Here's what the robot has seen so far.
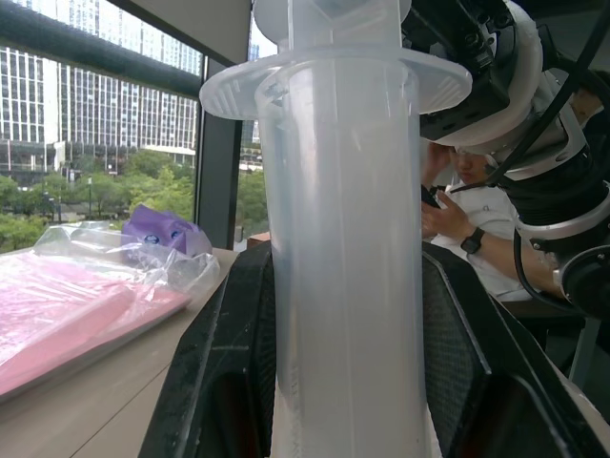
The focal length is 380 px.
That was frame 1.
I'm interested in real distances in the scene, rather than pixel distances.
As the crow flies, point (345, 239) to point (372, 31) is 4.4 cm.
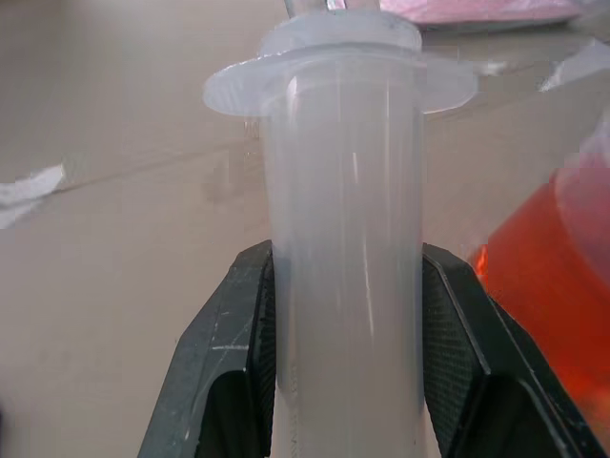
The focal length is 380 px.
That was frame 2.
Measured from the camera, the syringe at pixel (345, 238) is 7.6 cm away.
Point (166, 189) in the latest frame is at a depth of 19.4 cm.
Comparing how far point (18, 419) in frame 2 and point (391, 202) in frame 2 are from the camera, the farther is point (18, 419) in frame 2.
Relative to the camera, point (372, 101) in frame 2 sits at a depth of 7.7 cm.
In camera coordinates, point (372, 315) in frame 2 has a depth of 7.6 cm.
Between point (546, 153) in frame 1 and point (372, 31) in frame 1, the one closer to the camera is point (372, 31) in frame 1.
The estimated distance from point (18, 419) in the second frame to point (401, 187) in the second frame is 15.2 cm.
